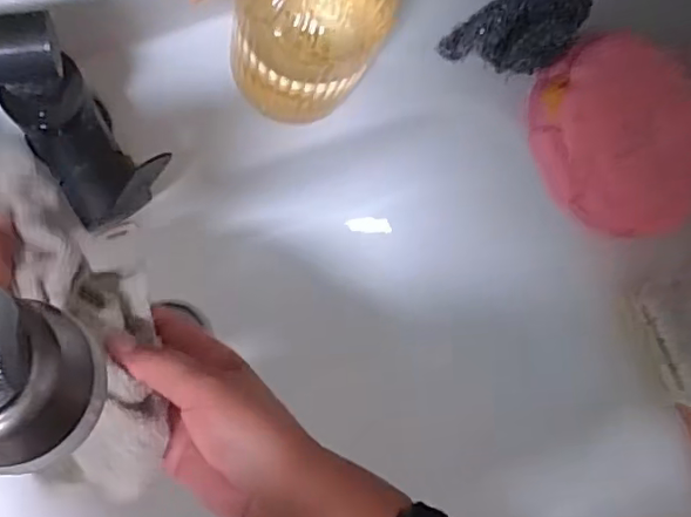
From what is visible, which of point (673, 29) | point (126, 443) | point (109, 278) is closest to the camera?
point (126, 443)

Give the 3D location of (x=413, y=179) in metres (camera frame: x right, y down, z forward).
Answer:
(0.047, -0.054, 0.495)

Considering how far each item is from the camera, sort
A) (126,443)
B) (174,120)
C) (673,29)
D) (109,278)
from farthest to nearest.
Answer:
1. (673,29)
2. (174,120)
3. (109,278)
4. (126,443)

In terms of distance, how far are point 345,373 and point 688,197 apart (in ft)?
0.861

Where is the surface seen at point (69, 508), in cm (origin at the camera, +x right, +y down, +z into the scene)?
(-18.8, 17.0, 41.9)

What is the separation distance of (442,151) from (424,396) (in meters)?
0.181

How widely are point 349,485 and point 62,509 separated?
22.9 cm

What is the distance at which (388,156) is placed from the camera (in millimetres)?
497

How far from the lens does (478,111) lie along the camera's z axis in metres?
0.464

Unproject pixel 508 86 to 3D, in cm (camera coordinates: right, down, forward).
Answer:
(10.2, -10.7, 44.9)

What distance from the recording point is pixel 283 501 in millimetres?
308

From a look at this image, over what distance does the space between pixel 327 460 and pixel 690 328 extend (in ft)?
0.841

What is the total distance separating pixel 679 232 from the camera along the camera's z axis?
1.414ft

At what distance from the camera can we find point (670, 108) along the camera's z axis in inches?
16.23

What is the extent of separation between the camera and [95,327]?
0.327 metres

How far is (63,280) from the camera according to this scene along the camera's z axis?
314 mm

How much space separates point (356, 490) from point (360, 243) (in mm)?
242

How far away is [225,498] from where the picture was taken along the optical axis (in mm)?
319

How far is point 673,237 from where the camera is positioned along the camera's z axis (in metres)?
0.432

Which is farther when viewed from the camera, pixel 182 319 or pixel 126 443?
pixel 182 319

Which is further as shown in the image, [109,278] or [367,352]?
[367,352]

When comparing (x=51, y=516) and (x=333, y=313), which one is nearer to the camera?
(x=51, y=516)

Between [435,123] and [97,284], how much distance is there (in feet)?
0.842
